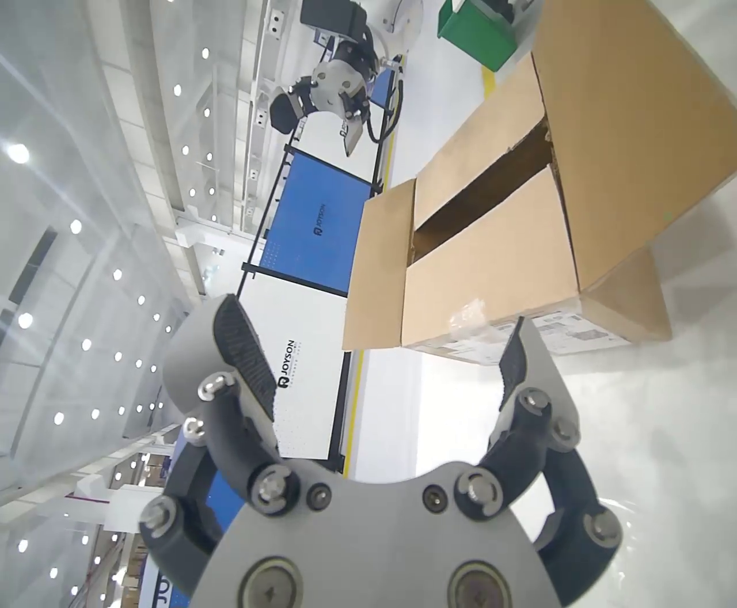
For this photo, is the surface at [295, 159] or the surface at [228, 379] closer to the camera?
The surface at [228, 379] is closest.

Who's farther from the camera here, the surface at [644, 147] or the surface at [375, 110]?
I'd go with the surface at [375, 110].

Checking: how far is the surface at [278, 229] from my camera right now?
Close to 262.8 centimetres.

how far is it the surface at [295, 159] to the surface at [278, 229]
~85.1 centimetres

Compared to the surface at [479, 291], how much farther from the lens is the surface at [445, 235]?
Around 18.8 centimetres, I think.

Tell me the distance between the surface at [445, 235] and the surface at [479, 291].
Around 21.5 centimetres.

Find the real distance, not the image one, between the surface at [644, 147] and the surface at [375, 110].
They're about 421.5 centimetres apart.

